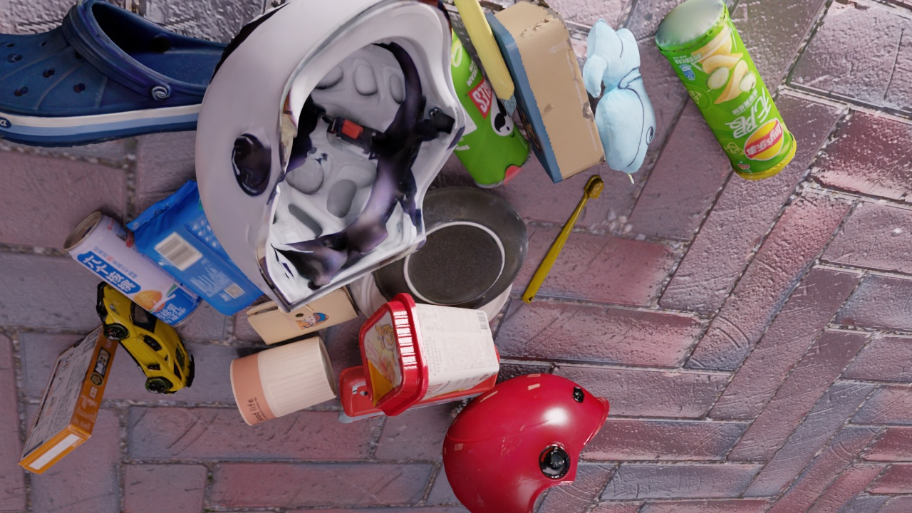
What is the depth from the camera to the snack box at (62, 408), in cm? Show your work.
Edges: (101, 326), (45, 470)
Real size parallel to the image plane ≈ 16.2 cm
Size in the image = sqrt((101 - 45)^2 + (470 - 326)^2) = 155 px
Focal length ≈ 650 px
Distance = focal length * real size / size in the image = 650 * 16.2 / 155 = 67.9 cm
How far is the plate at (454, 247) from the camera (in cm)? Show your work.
Edges: (374, 272), (518, 272)
Real size parallel to the image plane ≈ 15.9 cm
Size in the image = 518 - 374 = 144 px
Distance = focal length * real size / size in the image = 650 * 15.9 / 144 = 71.8 cm
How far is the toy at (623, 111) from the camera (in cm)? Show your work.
Edges: (594, 23), (633, 182)
Real size parallel to the image plane ≈ 16.7 cm
Size in the image = sqrt((633 - 594)^2 + (182 - 23)^2) = 164 px
Distance = focal length * real size / size in the image = 650 * 16.7 / 164 = 66.2 cm
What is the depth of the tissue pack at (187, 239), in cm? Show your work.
Edges: (161, 200), (231, 315)
Real size parallel to the image plane ≈ 14.1 cm
Size in the image = sqrt((231 - 161)^2 + (315 - 200)^2) = 135 px
Distance = focal length * real size / size in the image = 650 * 14.1 / 135 = 67.9 cm
